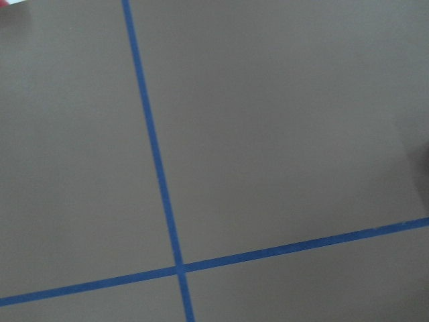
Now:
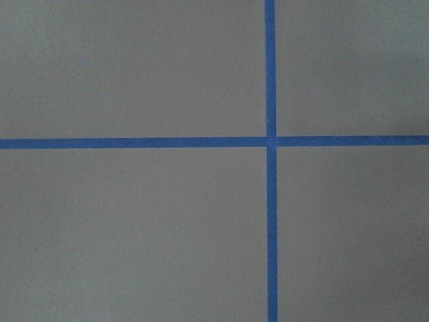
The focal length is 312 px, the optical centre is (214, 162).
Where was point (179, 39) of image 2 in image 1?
[95, 201]
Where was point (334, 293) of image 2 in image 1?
out of view
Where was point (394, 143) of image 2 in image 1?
[281, 251]
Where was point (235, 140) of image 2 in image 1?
[151, 273]
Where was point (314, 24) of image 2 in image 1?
[196, 169]
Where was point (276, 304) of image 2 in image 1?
out of view
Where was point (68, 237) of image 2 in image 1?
out of view
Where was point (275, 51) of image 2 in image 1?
[169, 196]
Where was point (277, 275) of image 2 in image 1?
out of view
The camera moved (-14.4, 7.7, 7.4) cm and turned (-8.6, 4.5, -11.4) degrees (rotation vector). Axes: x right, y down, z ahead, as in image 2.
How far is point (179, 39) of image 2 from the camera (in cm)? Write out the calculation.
In image 1: (95, 201)
Lens distortion: small
Corrected for the turn = (95, 201) rotated by (8.6, -4.5, 11.4) degrees = (65, 127)
Parallax in x = 65 - 179 = -114 px
Pixels from centre = 65 - 214 = -149 px
Depth = (focal length * move right - pixels from centre * move ahead) / parallax = (312 * (-14.4) - (-149) * 7.4) / (-114) = (-4492.8 - (-1102.6)) / (-114) = -3390.2 / (-114) = 29.7 cm
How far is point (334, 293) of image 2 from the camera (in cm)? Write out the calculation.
In image 1: out of view, so can't triangulate
Depth by eye: about 30.9 cm
